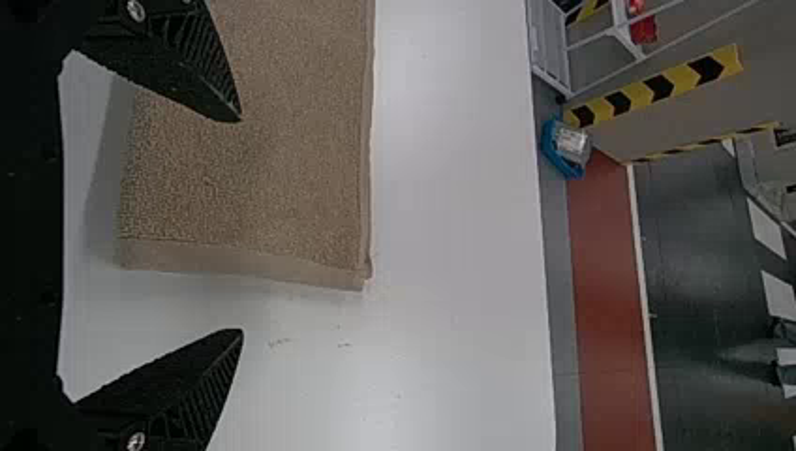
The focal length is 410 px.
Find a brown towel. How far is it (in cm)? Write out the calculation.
Pixel: (246, 192)
Edges: (131, 140), (368, 144)
Apparent span = √((368 − 131)² + (144 − 140)²) = 237 px
Actual span ≈ 16.1 cm
Distance = focal length × actual span ÷ apparent span = 410 × 16.1 ÷ 237 = 27.9 cm
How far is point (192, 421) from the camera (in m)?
0.138
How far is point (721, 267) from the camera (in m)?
3.962
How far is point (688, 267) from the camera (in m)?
3.302
